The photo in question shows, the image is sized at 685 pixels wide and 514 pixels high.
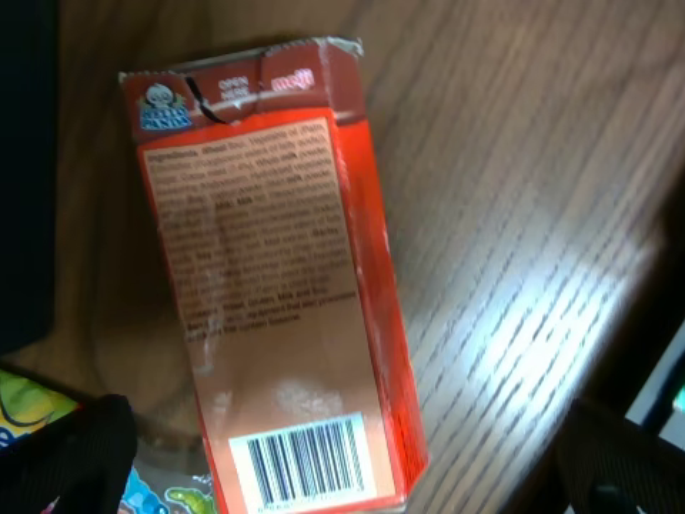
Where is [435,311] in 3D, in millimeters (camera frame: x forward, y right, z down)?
(176, 35, 21)

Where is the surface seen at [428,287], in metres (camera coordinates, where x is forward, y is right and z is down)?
(0.175, 0.033, 0.012)

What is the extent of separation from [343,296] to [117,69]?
0.126 meters

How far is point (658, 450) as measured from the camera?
70mm

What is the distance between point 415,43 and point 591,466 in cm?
14.1

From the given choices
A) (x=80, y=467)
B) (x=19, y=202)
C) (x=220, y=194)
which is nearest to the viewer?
(x=80, y=467)

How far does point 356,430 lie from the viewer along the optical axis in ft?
0.458

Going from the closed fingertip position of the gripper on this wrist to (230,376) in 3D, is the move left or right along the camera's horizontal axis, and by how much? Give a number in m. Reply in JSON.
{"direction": "left", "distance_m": 0.032}

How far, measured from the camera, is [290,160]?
0.129 m

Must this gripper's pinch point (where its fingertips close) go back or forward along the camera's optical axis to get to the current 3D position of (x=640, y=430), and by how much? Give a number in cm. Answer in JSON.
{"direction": "back", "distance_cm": 1.8}

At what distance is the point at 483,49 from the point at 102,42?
141 millimetres

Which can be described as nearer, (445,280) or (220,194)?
(220,194)

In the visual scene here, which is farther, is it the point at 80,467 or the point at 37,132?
the point at 37,132

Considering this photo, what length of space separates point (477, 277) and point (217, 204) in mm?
98

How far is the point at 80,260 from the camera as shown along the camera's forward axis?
0.186 m

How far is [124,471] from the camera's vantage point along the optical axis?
94mm

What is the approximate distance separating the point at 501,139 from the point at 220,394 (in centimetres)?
12.8

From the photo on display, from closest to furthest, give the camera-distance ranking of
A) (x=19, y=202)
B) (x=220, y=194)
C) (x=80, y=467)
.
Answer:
(x=80, y=467)
(x=220, y=194)
(x=19, y=202)

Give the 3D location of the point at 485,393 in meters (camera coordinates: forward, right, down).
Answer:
(0.179, 0.055, 0.053)

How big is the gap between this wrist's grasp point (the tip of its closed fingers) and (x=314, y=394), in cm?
4.3

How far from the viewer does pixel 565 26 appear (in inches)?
6.29

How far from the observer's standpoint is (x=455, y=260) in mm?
173

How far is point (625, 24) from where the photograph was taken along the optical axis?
0.519 ft

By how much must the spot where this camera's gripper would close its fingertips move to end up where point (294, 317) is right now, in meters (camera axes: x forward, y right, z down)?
(0.038, -0.013, -0.017)

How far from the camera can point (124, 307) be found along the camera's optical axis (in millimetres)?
187

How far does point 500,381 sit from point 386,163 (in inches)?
3.70
